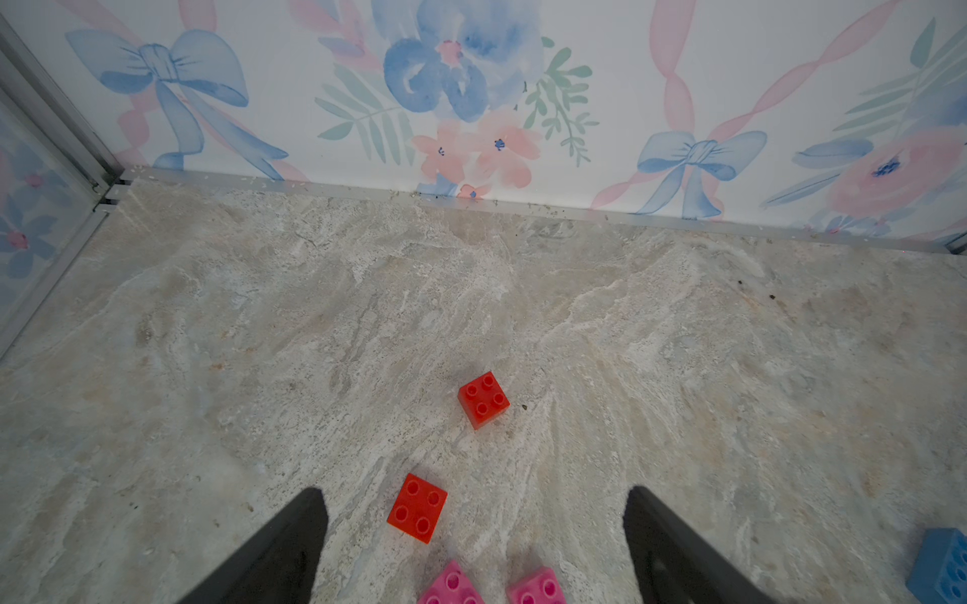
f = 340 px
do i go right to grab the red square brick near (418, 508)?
no
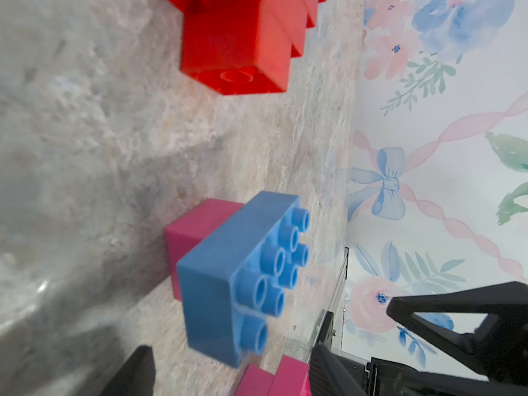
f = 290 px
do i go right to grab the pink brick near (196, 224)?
no
